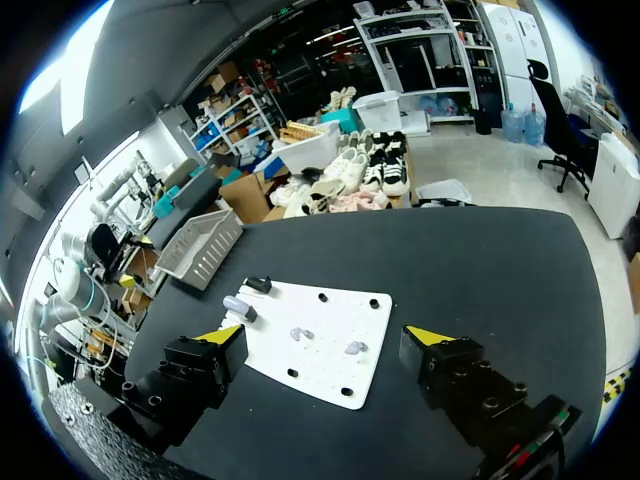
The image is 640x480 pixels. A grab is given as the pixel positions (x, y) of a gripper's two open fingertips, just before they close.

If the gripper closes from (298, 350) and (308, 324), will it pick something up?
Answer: Yes

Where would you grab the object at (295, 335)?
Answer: [[289, 346], [321, 327]]

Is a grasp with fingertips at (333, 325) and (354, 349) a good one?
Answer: No

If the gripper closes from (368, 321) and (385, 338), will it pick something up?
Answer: No

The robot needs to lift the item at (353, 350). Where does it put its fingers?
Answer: [[348, 339], [366, 360]]

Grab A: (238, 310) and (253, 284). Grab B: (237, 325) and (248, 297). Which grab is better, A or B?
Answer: B

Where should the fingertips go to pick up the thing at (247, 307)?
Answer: [[238, 322], [249, 300]]

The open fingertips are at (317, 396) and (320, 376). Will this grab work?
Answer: No

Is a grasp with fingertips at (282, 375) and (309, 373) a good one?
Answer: Yes

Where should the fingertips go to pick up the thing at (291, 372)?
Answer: [[291, 384], [298, 363]]

